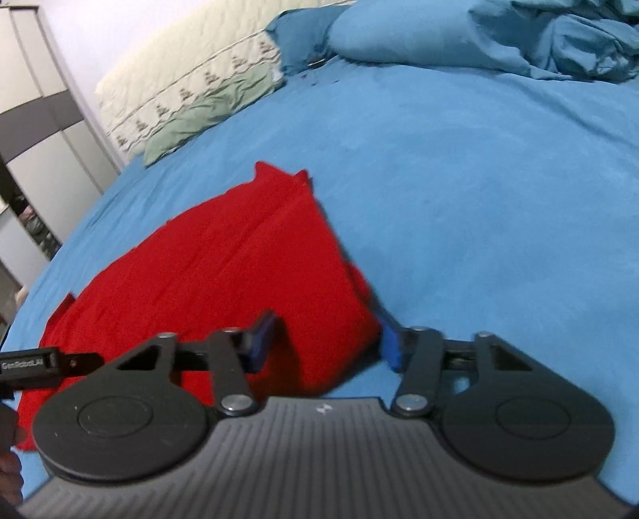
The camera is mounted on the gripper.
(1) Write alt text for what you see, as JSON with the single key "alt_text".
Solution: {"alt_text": "A black and grey gripper in front of a crumpled red cloth on a bed with a blue sheet."}
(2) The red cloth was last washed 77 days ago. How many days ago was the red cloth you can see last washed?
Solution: It was last washed 77 days ago.
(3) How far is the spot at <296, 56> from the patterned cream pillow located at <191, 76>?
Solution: Roughly 52.5 cm
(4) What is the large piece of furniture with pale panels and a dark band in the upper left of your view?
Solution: It looks like a wardrobe or cupboard with pale doors.
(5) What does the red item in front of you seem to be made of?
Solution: It seems to be made of soft fabric.
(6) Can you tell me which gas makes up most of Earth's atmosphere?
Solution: Nitrogen makes up most of Earth's atmosphere.
